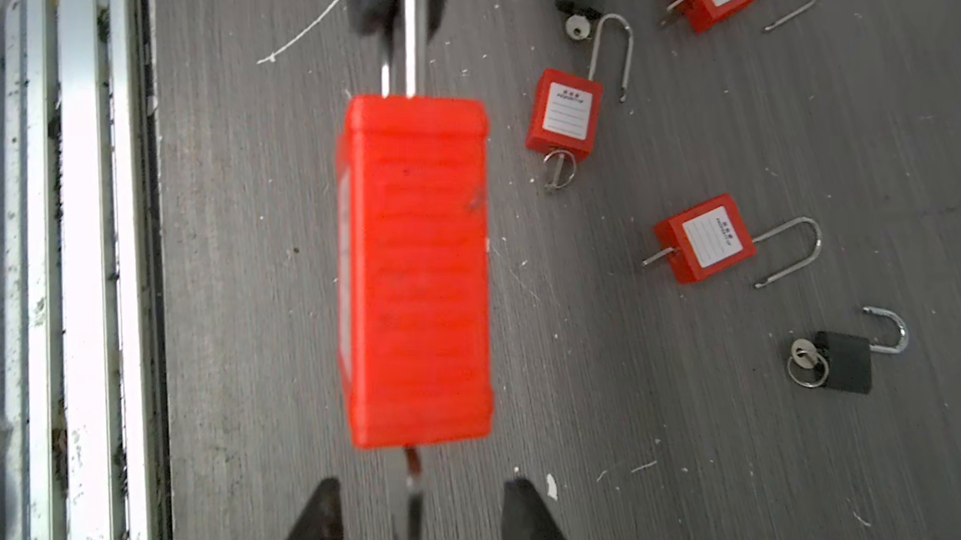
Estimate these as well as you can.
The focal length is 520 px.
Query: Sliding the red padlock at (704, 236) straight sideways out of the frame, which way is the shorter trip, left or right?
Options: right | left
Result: right
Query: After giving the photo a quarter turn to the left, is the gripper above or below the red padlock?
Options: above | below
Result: below
